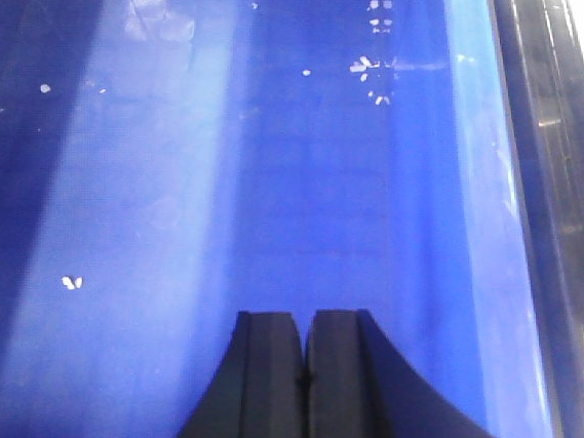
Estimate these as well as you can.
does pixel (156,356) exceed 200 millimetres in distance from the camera yes
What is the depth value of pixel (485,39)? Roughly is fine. Pixel (485,39) lies at roughly 20 centimetres from the camera.
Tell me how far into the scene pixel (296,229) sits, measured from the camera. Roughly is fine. In camera coordinates, pixel (296,229) has a depth of 35 centimetres.
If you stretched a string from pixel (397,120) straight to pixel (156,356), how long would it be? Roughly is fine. Measured point to point, pixel (397,120) and pixel (156,356) are 24 centimetres apart.
